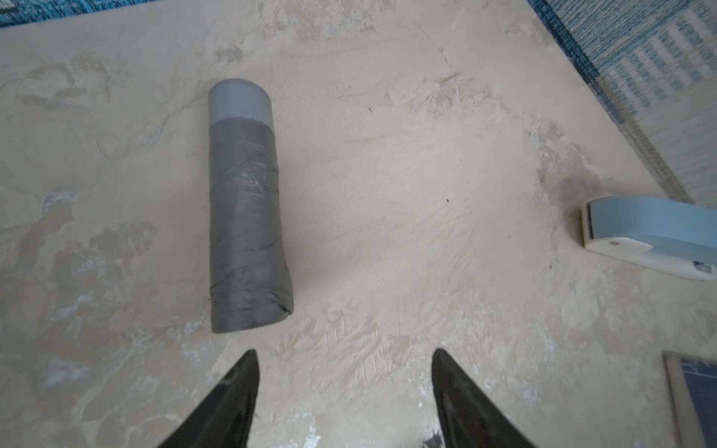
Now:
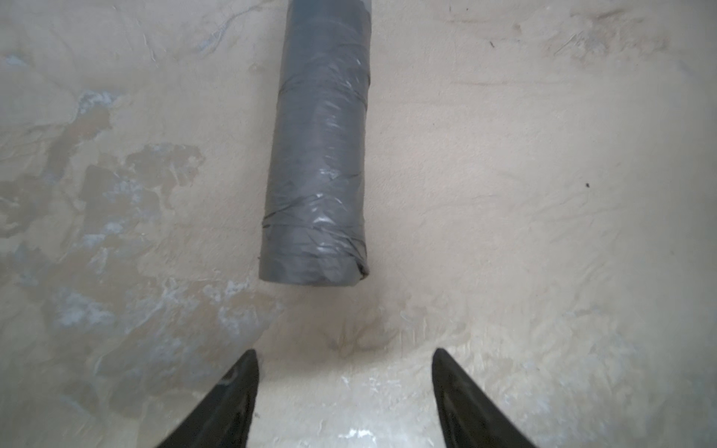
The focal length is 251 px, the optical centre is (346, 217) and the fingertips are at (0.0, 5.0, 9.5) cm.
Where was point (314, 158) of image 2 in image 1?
[239, 241]
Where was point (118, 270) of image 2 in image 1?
[92, 332]
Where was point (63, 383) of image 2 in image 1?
[53, 434]
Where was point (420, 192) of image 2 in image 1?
[329, 227]
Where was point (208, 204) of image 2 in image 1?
[163, 265]
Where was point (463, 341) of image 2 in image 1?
[372, 330]
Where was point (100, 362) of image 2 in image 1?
[84, 409]
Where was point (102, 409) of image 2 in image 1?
[90, 446]
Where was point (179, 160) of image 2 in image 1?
[135, 235]
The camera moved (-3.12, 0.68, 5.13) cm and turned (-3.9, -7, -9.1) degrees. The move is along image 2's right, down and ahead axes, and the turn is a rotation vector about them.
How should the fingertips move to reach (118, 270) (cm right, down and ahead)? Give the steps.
In image 1: (92, 332)
Lens distortion: small
Corrected for the turn = (92, 332) rotated by (3.9, 7, 9.1) degrees = (141, 267)
Shift in x = 141 - 118 = 23 px
Pixels from centre = 141 - 346 = -205 px
Depth = (focal length * move right - pixels from centre * move ahead) / shift = (251 * (-3.12) - (-205) * 5.13) / 23 = (-783.12 - (-1051.65)) / 23 = 268.53 / 23 = 11.7 cm
Right of the camera: about -10.7 cm
Down from the camera: about 2.3 cm
From the fingertips = (right, down, depth) - fingertips = (-10.7, 2.3, 11.7) - (0.0, 5.0, 9.5) = (-10.7, -2.7, 2.2) cm
Would closing now pinch that exact spot? no
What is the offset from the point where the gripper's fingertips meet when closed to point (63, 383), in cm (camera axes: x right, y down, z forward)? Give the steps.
In image 1: (53, 434)
Lens distortion: small
Corrected for the turn = (53, 434) rotated by (3.9, 7, 9.1) degrees = (104, 344)
Shift in x = 104 - 63 = 41 px
Pixels from centre = 104 - 346 = -242 px
Depth = (focal length * move right - pixels from centre * move ahead) / shift = (251 * (-3.12) - (-242) * 5.13) / 41 = (-783.12 - (-1241.46)) / 41 = 458.34 / 41 = 11.2 cm
Right of the camera: about -12.7 cm
Down from the camera: about 7.1 cm
From the fingertips = (right, down, depth) - fingertips = (-12.7, 7.1, 11.2) - (0.0, 5.0, 9.5) = (-12.7, 2.1, 1.7) cm
Would closing now pinch that exact spot? no
